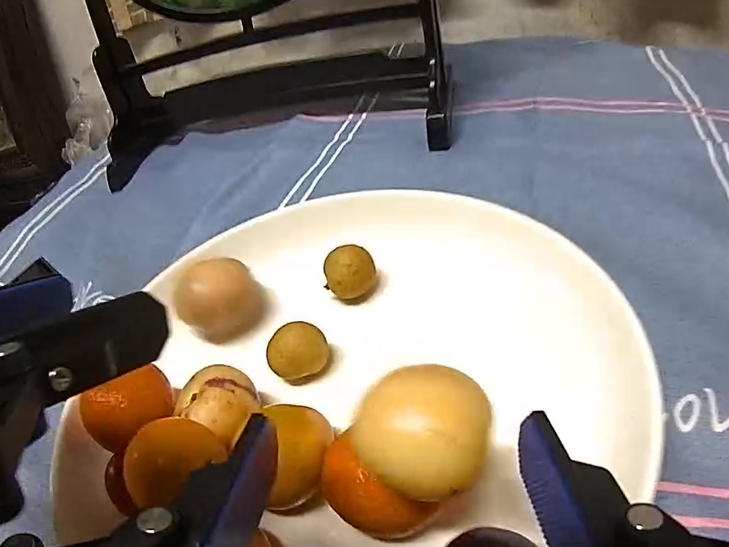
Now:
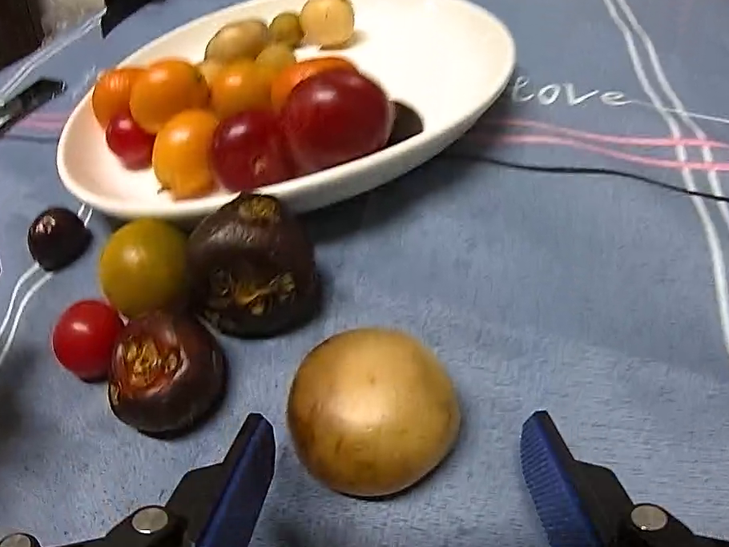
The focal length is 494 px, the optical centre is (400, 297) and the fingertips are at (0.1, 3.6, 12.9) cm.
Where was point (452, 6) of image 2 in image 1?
[552, 250]
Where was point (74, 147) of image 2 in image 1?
[66, 470]
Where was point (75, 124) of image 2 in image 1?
[66, 437]
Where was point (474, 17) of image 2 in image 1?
[587, 274]
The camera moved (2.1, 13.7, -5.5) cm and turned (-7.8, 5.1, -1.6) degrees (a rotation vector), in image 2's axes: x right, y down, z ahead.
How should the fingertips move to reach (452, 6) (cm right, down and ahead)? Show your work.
Match in image 1: (552, 250)
Lens distortion: too large to triangulate
Estimated depth ≈ 27.2 cm
Right of the camera ≈ 3.3 cm
Down from the camera ≈ -18.4 cm
From the fingertips = (right, down, depth) - fingertips = (3.3, -18.4, 27.2) - (0.1, 3.6, 12.9) = (3.2, -22.0, 14.3) cm
Is that point where the fingertips would close? no
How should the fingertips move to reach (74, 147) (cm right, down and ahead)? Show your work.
Match in image 1: (66, 470)
Lens distortion: too large to triangulate
Estimated depth ≈ 21.7 cm
Right of the camera ≈ -17.8 cm
Down from the camera ≈ -8.2 cm
From the fingertips = (right, down, depth) - fingertips = (-17.8, -8.2, 21.7) - (0.1, 3.6, 12.9) = (-17.9, -11.8, 8.8) cm
Is that point where the fingertips would close? no
